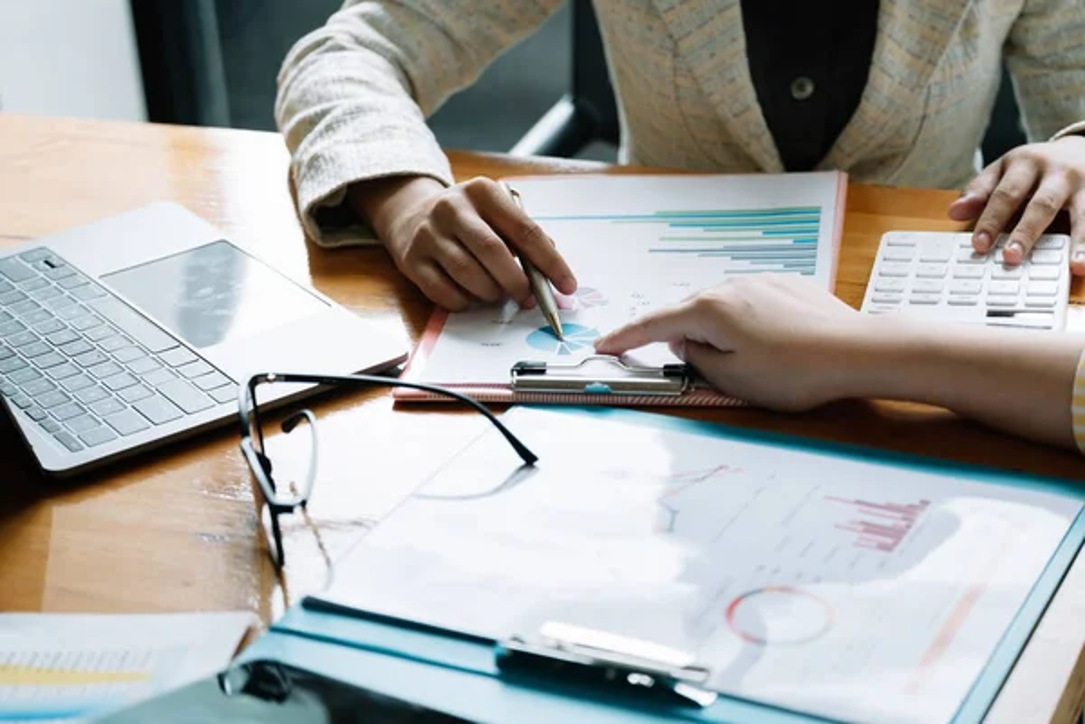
Okay, and how long is the clipboard @ [632, 281]?
(A) 968 mm (B) 461 mm (C) 668 mm (D) 318 mm
=> (D) 318 mm
What is the real-world size of the clipboard clip @ [608, 663] at its longest?
(A) 101 mm (B) 196 mm
=> (A) 101 mm
What's the depth to the clipboard clip @ [608, 663]?
(A) 1770 mm (B) 458 mm (C) 900 mm (D) 3479 mm
=> (C) 900 mm
